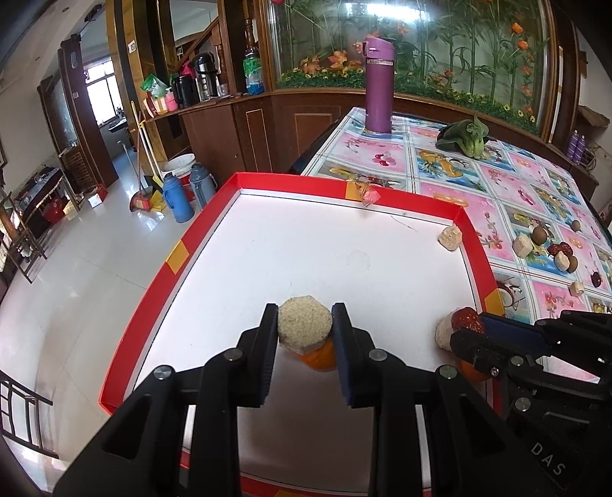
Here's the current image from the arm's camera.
**Is pixel x=346, y=375 further away from the camera than pixel x=390, y=84?**
no

**Is pixel x=378, y=63 further away from the camera than pixel x=404, y=117?**
no

**Is pixel x=144, y=338 further away from the camera than pixel x=375, y=272?**
no

**Range to pixel x=304, y=282? A rough figure will do.**
I'd estimate 18 centimeters.

